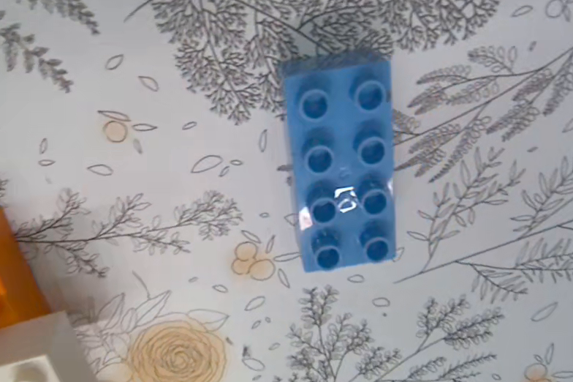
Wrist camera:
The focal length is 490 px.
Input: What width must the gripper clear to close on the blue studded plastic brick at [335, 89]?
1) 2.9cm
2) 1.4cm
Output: 1
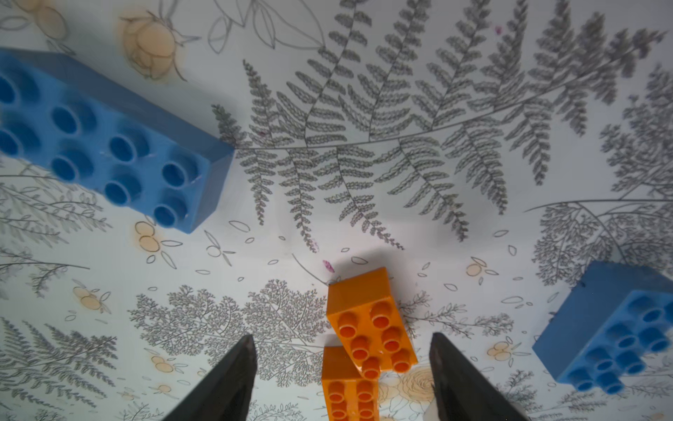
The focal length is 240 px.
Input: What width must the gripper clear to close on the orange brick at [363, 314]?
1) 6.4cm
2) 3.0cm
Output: 2
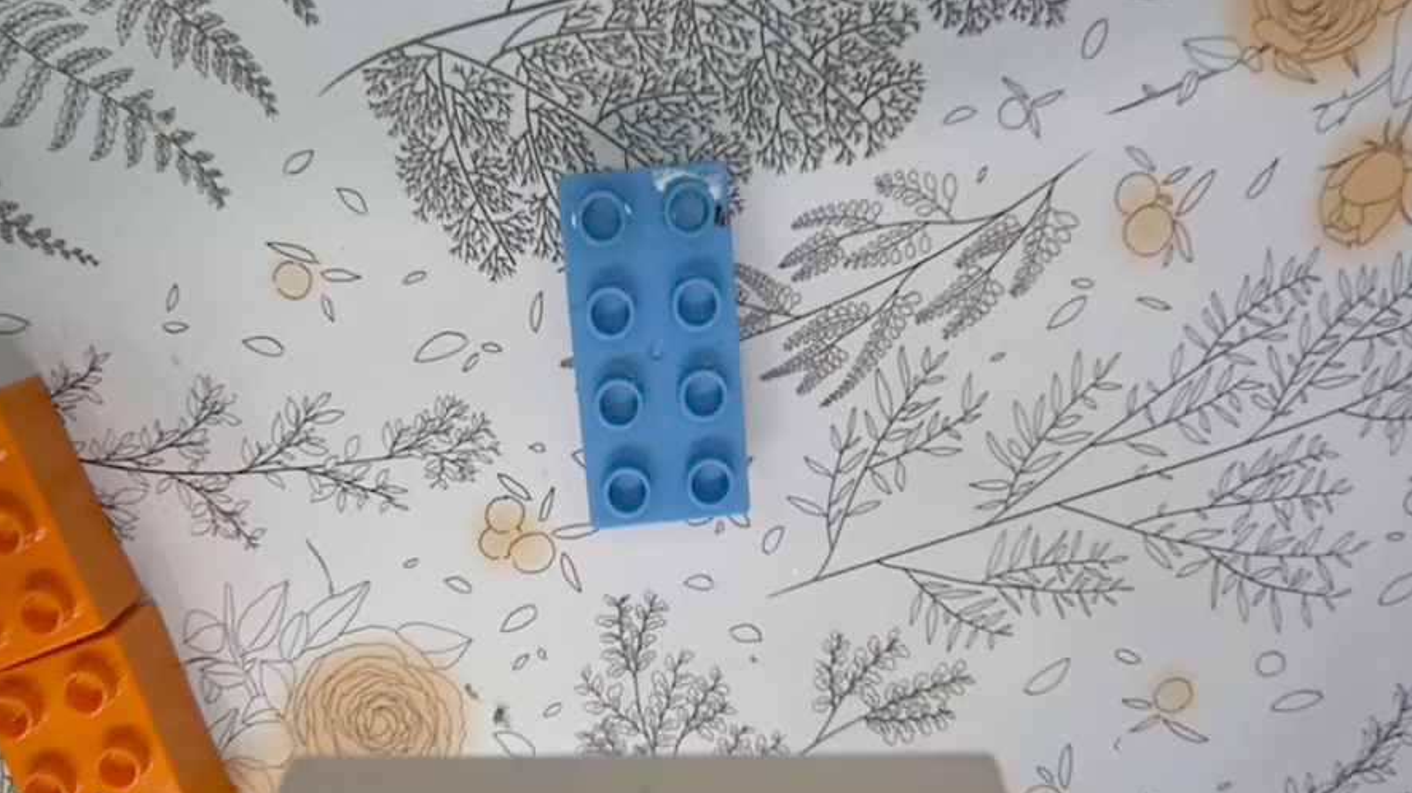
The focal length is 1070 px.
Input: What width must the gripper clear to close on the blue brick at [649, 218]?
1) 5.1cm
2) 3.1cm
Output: 2
